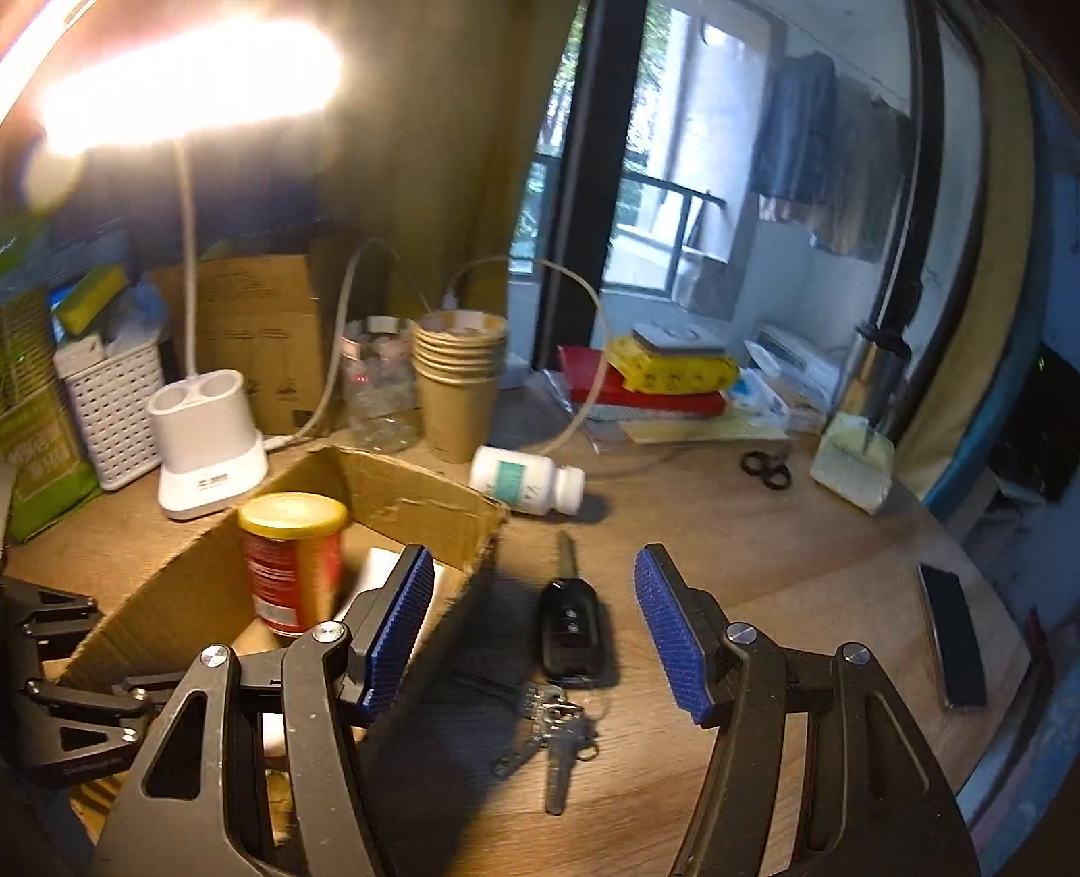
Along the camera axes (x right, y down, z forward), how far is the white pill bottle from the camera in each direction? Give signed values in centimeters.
(-0.4, 2.8, 28.1)
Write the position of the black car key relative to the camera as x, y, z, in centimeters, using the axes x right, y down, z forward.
(2.1, 10.2, 20.6)
